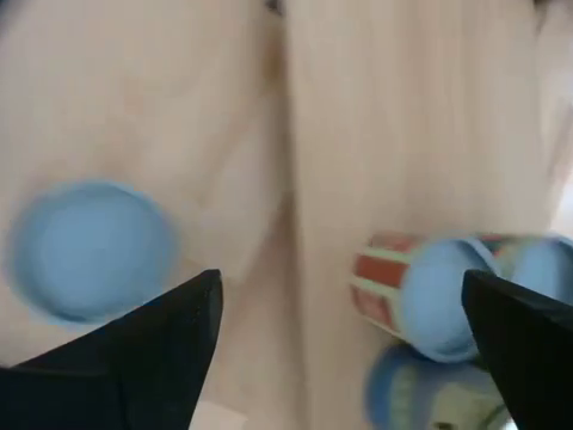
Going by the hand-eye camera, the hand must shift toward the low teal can down.
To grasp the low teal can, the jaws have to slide right.
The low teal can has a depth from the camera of 7.6 inches.
